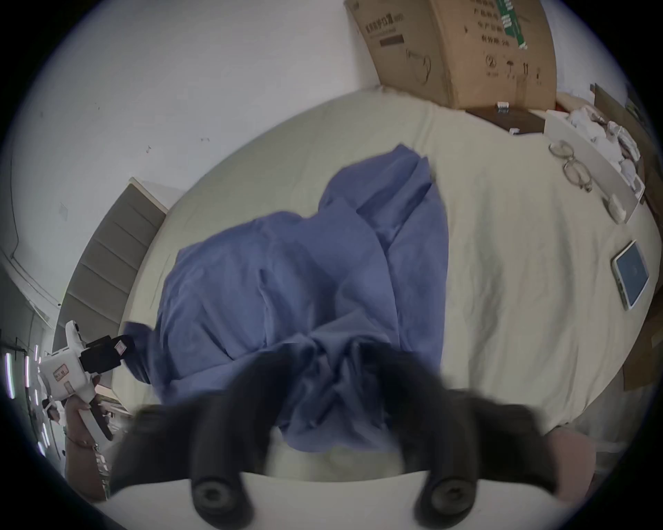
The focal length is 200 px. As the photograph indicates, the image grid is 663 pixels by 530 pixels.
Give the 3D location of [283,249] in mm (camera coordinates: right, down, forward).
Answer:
(-60, -19, 239)

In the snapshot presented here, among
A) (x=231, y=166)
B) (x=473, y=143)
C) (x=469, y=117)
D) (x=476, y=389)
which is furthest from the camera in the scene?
(x=231, y=166)

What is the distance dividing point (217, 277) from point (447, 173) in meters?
0.386

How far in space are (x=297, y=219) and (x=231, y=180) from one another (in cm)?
44.0

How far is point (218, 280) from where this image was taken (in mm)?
282

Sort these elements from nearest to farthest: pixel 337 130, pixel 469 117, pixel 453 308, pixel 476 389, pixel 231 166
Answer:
pixel 476 389 → pixel 453 308 → pixel 469 117 → pixel 337 130 → pixel 231 166

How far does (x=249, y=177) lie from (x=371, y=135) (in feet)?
1.118

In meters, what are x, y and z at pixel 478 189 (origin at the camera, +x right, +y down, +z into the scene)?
(0.189, -0.098, 0.194)

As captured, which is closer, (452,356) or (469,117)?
(452,356)

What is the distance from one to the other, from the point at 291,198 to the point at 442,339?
1.005ft

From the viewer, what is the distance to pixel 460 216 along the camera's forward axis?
0.188 m

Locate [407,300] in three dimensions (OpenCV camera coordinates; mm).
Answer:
(65, 30, 159)

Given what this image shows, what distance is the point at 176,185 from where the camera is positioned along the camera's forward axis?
3.021ft

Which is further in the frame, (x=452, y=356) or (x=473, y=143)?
(x=473, y=143)

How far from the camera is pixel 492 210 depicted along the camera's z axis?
173 mm

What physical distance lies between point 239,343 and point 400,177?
294mm

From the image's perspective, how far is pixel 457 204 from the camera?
19.6 cm

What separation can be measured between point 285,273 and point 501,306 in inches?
8.75

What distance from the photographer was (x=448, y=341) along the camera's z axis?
0.139 m

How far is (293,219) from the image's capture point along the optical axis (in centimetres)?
28.4

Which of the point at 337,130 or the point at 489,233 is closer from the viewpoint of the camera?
the point at 489,233

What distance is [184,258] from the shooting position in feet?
1.264

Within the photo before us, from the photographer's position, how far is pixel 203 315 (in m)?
0.256
